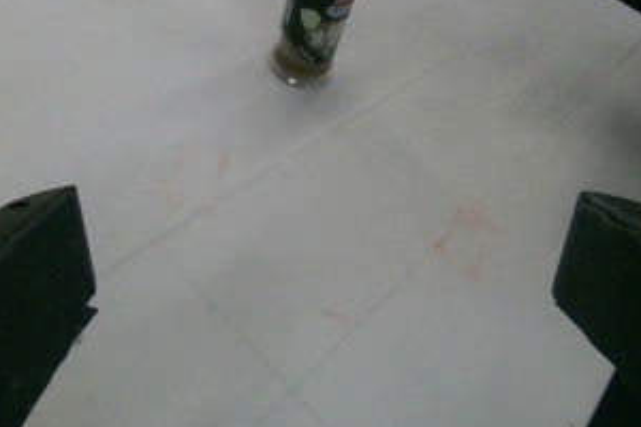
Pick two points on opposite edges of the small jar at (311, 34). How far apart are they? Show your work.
True size ≈ 3.3 cm
Edge pixels: (284, 27), (337, 42)
Size in pixels = √((337 − 284)² + (42 − 27)²) = 55 px
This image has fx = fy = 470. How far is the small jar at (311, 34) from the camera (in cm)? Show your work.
Depth = focal length × true size / size in pixels = 470 × 3.3 / 55 = 28.2 cm
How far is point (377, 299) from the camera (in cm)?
22.7
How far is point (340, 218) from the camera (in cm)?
24.7
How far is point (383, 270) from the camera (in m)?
0.237
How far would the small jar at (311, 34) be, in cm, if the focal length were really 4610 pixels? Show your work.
Depth = focal length × true size / size in pixels = 4610 × 3.3 / 55 = 276.6 cm
